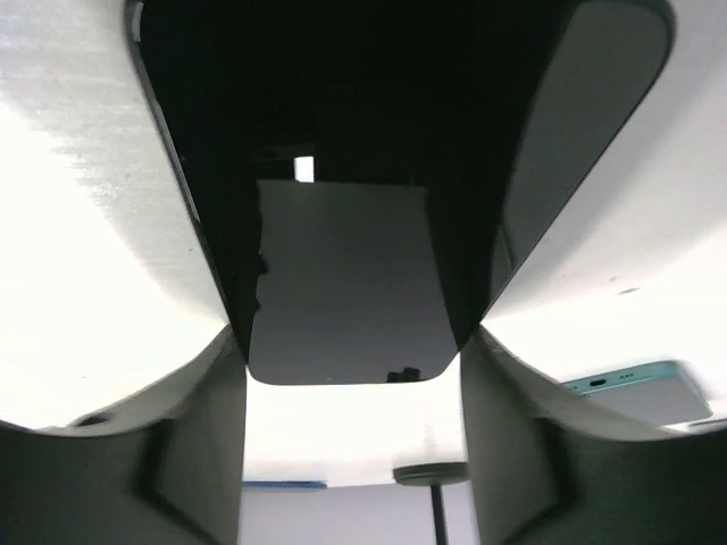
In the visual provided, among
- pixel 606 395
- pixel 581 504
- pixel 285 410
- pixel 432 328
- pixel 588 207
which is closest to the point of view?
pixel 581 504

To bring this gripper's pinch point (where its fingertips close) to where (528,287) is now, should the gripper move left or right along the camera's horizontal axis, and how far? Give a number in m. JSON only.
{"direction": "right", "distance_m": 0.044}

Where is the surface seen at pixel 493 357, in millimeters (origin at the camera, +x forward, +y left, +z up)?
(108, -31, -19)

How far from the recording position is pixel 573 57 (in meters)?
0.060

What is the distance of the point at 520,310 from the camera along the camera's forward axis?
130mm

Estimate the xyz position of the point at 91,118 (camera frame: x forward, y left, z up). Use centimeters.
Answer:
(6.6, 4.1, 2.4)

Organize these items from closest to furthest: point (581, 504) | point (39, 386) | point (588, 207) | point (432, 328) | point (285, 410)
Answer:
point (581, 504)
point (588, 207)
point (432, 328)
point (39, 386)
point (285, 410)

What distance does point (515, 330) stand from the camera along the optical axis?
143 mm

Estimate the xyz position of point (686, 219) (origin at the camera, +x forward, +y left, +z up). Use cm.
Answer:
(9.4, -6.8, 1.3)

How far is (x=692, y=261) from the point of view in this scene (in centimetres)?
10.9

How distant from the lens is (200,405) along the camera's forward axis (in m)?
0.086

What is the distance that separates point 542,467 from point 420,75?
63 millimetres

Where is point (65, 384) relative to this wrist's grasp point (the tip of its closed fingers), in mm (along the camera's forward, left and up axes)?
(27, 119, -25)

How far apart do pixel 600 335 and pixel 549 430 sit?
97 mm

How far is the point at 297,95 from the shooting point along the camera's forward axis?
64mm

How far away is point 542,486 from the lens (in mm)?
71

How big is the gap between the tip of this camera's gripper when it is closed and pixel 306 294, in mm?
39

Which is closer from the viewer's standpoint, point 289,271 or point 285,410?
point 289,271

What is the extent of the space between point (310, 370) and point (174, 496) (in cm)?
9.2

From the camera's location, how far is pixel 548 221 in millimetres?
93

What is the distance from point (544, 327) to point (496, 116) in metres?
0.090

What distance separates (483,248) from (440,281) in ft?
0.053

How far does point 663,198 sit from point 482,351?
5.2 cm

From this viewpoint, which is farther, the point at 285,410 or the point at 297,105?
the point at 285,410

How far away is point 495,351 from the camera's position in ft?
0.366

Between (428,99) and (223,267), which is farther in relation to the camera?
(223,267)

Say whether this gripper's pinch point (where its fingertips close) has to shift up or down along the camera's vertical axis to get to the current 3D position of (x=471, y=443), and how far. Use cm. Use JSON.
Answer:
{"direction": "down", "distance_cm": 2.7}
